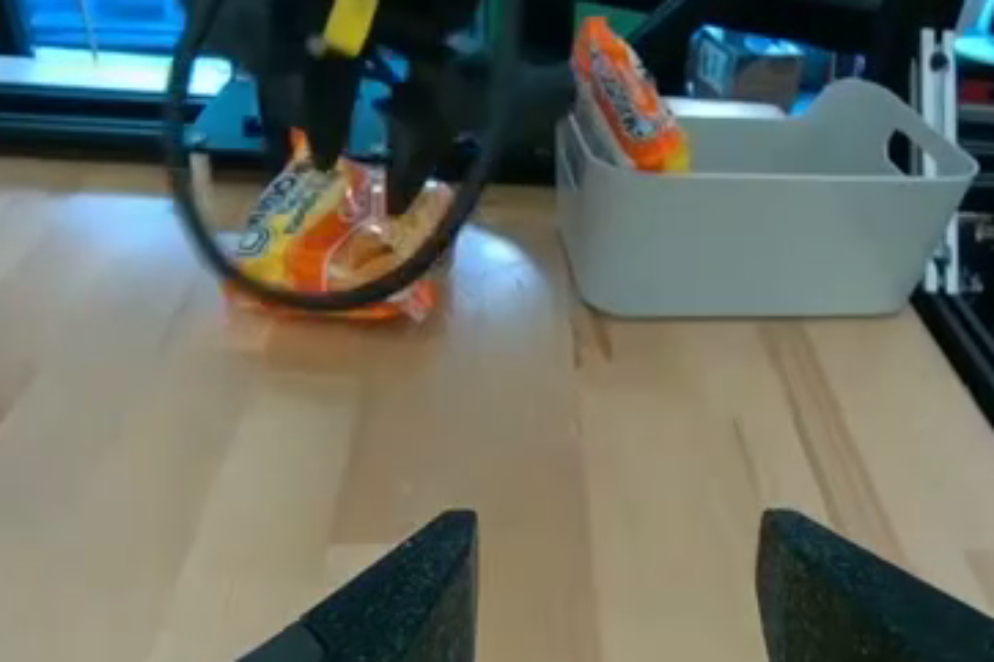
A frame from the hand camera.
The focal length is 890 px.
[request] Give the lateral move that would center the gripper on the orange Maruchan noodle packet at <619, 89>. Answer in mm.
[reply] 29 millimetres to the right
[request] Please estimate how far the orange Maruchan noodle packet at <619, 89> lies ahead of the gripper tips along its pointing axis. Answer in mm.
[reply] 347 millimetres
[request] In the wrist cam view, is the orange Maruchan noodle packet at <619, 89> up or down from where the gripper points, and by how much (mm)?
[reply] 45 millimetres up
